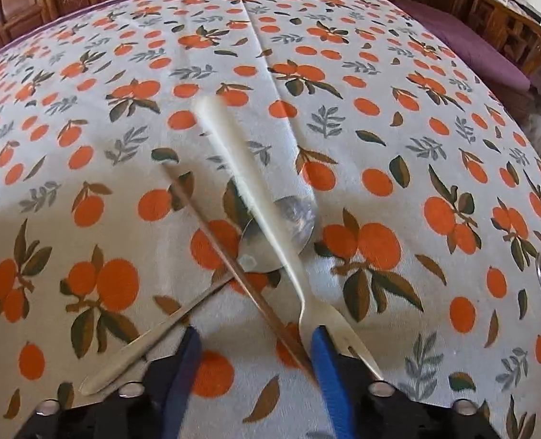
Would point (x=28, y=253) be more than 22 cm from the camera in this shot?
No

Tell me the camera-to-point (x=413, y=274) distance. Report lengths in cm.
14.4 cm

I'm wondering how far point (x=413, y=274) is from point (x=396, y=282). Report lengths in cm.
1.2 cm

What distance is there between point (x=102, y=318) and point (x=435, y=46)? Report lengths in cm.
49.2 cm

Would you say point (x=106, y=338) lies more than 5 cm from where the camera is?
Yes

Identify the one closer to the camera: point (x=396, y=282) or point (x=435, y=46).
Point (x=396, y=282)

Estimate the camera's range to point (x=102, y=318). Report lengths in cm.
12.1 cm

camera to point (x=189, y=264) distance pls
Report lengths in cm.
13.9 cm

